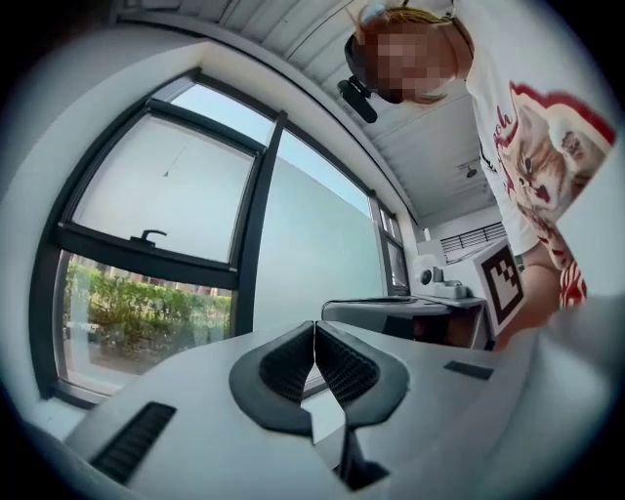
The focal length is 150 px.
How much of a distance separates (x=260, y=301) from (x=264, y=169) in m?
0.775

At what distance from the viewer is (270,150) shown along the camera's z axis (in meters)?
0.898

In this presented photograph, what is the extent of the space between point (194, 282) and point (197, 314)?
0.537 ft

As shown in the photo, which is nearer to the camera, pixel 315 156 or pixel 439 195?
pixel 315 156

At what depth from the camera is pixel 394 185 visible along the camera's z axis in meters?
2.114

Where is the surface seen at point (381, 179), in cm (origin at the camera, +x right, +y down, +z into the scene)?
(98.4, -98.5, 190.1)

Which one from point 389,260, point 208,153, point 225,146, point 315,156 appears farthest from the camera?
point 389,260

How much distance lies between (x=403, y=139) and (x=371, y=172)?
683 mm

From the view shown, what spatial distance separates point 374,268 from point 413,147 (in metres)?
1.828

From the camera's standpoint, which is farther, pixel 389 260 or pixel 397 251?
pixel 397 251

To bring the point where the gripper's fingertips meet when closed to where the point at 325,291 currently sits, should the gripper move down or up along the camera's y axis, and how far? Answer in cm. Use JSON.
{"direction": "down", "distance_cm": 26.6}

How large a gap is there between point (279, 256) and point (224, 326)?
48.0cm

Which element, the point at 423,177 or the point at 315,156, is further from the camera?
the point at 423,177

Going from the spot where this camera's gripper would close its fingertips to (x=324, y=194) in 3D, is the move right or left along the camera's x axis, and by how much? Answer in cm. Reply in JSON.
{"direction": "right", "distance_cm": 10.4}

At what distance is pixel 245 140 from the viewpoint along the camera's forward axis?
79.3cm

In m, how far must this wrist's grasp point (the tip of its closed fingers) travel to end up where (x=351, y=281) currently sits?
1.234

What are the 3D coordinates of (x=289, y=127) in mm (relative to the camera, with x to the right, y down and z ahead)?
(-237, -1219, 1241)

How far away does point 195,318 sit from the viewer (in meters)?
0.515

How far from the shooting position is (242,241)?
659 mm

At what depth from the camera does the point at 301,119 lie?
4.008ft

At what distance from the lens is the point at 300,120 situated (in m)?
1.233

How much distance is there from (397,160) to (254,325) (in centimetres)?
266.0

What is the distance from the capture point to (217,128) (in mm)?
671

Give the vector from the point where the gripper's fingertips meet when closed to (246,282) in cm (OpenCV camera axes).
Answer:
(-29.5, 10.0, 48.8)

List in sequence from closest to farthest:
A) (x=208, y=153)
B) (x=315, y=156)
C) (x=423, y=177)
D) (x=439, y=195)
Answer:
(x=208, y=153) < (x=315, y=156) < (x=423, y=177) < (x=439, y=195)

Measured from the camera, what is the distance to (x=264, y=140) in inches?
39.52

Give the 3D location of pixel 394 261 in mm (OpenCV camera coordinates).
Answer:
(1224, 209, 2056)
